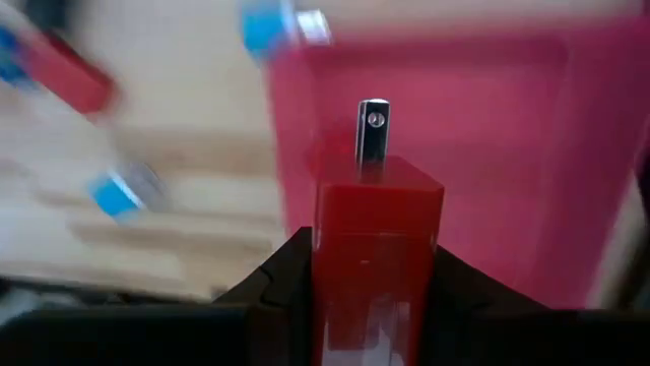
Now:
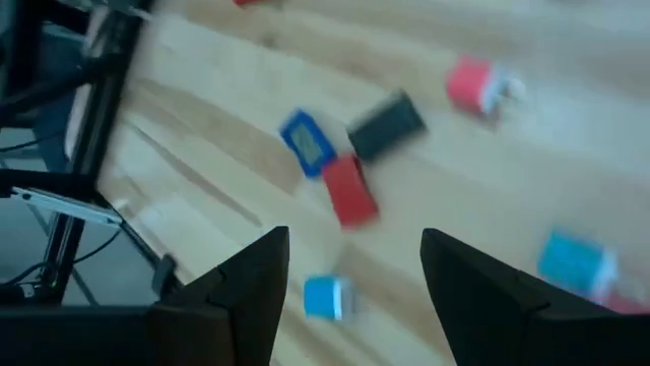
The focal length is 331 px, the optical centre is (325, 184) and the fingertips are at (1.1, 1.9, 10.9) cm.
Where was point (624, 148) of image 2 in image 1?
out of view
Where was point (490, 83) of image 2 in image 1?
out of view
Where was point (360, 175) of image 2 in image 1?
[63, 51]
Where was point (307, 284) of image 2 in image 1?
[96, 194]
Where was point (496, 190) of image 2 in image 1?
out of view
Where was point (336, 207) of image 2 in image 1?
[70, 103]
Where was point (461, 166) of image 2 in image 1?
out of view
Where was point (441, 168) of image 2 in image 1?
out of view
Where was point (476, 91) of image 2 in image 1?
out of view
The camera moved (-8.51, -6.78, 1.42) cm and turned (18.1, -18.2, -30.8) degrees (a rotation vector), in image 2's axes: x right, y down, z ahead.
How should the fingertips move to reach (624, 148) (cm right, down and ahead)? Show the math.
Same point in image 1: out of view, so can't triangulate
Depth by eye ≈ 21.4 cm
Right of the camera ≈ 19.6 cm
Down from the camera ≈ -2.3 cm
From the fingertips = (right, down, depth) - fingertips = (19.6, -2.3, 21.4) - (1.1, 1.9, 10.9) = (18.5, -4.2, 10.5) cm
Between the fingers? no
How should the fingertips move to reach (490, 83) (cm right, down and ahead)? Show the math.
Same point in image 1: out of view, so can't triangulate
Depth by eye ≈ 23.1 cm
Right of the camera = (x - centre x) · depth / focal length = (490 - 325) · 23.1 / 331 = 11.5 cm
Down from the camera = (y - centre y) · depth / focal length = (83 - 184) · 23.1 / 331 = -7.0 cm
From the fingertips = (right, down, depth) - fingertips = (11.5, -7.0, 23.1) - (1.1, 1.9, 10.9) = (10.4, -8.9, 12.2) cm
Between the fingers? no
